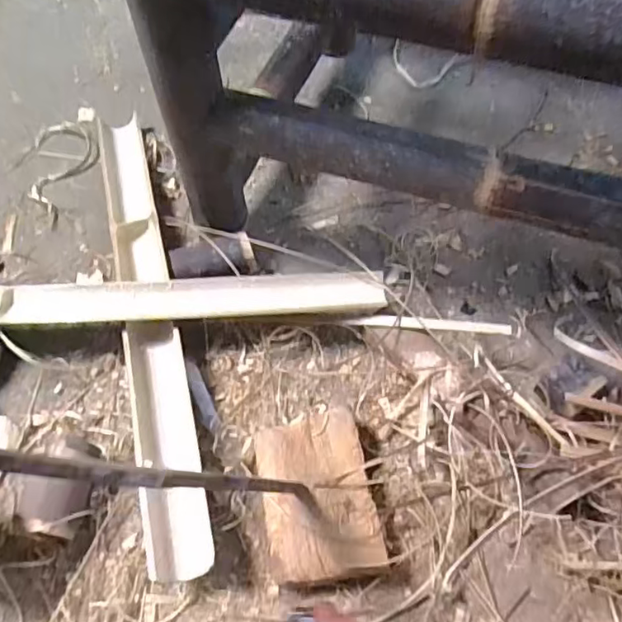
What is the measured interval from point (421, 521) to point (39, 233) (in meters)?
0.65

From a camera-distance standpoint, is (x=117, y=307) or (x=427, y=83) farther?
(x=427, y=83)

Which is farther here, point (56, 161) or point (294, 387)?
point (56, 161)

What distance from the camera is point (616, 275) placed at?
77.2 centimetres

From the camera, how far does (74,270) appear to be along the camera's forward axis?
2.670 ft

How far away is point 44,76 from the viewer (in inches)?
40.15

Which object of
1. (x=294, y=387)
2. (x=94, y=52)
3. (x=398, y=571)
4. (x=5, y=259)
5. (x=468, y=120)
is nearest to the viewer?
(x=398, y=571)

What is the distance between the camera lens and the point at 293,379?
71.8cm

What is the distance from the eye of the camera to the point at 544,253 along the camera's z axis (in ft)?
2.63

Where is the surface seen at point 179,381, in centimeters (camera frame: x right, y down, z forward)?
(-15.0, 8.1, 68.3)

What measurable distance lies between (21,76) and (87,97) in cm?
13.3

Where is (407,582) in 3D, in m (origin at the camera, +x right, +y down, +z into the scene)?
(0.097, 0.274, 0.602)

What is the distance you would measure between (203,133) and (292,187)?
0.26 meters

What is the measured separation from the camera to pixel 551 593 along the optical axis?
1.943ft

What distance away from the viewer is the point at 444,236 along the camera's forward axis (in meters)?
0.83

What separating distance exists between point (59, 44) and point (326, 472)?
0.91 meters

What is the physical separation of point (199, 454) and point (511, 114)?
27.54 inches

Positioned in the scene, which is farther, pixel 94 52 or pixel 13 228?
pixel 94 52

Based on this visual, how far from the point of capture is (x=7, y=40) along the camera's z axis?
1083mm

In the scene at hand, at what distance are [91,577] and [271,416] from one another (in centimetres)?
24.8

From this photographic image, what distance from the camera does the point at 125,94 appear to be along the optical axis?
3.265ft

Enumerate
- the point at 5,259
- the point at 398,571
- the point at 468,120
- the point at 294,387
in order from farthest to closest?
the point at 468,120
the point at 5,259
the point at 294,387
the point at 398,571

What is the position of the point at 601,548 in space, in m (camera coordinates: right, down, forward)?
(0.296, 0.242, 0.609)
